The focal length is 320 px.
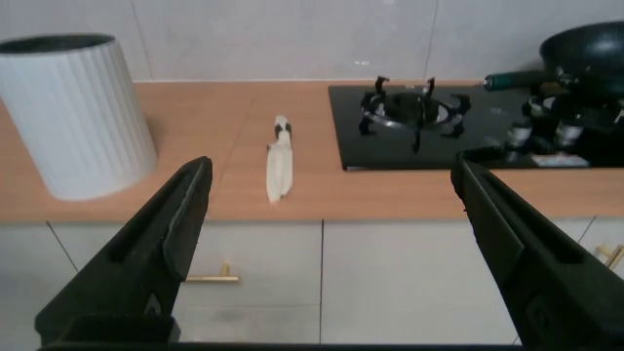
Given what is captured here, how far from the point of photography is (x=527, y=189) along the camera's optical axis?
0.494 metres

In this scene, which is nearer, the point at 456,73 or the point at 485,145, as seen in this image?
the point at 485,145

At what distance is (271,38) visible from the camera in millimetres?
880

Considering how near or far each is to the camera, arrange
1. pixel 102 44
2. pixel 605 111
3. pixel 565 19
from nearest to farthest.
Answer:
pixel 102 44 < pixel 605 111 < pixel 565 19

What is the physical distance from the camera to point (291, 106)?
0.756 metres

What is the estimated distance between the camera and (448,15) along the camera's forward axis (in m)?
0.861

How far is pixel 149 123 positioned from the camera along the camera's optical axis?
2.222 ft

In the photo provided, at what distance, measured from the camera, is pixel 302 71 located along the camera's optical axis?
935 mm

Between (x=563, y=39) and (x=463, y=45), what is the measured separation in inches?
9.05

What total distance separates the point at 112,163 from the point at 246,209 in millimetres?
198

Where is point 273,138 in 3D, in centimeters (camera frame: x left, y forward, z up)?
(7.1, 61.8, 7.1)

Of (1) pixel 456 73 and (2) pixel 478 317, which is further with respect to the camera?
(1) pixel 456 73

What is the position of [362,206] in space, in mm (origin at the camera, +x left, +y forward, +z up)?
(-74, 455, -44)

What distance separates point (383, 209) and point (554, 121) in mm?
502

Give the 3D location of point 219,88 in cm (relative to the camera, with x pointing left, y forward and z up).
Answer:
(24.7, 86.7, 23.8)

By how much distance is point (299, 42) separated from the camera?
35.00 inches

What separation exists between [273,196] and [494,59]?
85.7 centimetres

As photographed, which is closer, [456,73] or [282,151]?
[282,151]

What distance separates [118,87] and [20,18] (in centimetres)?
71.5

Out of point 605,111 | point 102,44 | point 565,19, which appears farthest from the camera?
point 565,19

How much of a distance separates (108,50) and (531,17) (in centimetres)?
103.0

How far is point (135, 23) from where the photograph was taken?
852 millimetres

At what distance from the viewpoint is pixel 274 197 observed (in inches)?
17.86
